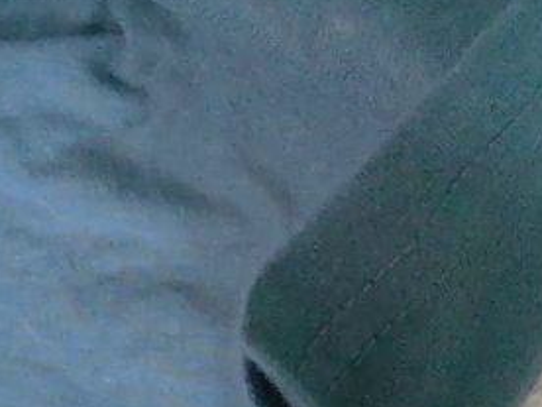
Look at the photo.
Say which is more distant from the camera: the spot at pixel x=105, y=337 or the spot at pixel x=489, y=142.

The spot at pixel x=105, y=337.

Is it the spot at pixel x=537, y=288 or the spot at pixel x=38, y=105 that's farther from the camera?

The spot at pixel x=38, y=105.

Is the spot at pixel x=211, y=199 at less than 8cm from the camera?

No.

